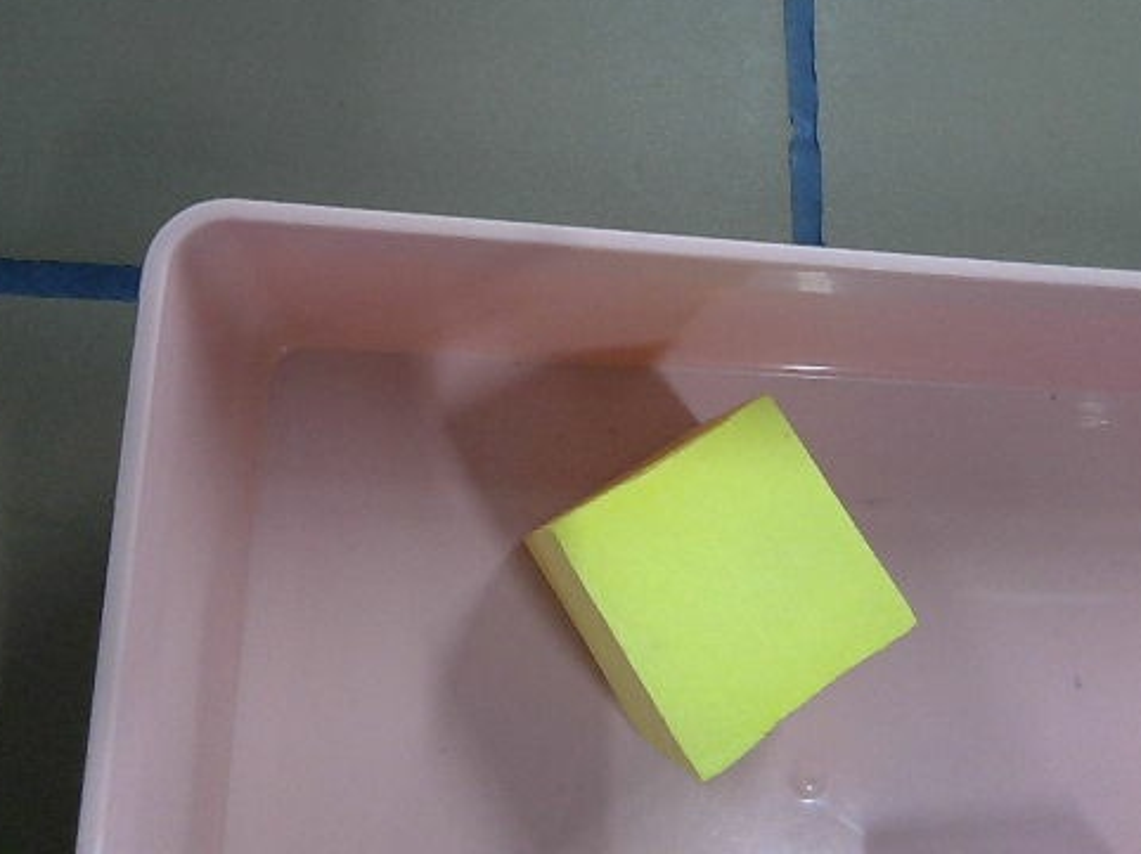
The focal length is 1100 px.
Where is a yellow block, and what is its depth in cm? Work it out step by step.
Position in the image: (720, 583)
Edges: (643, 469), (798, 707)
Apparent size = sqrt((798 - 643)^2 + (707 - 469)^2) = 284 px
True size: about 6.2 cm
Distance = focal length * true size / apparent size = 1100 * 6.2 / 284 = 24.0 cm
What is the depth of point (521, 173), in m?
0.326
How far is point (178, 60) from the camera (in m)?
0.318
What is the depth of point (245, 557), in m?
0.285
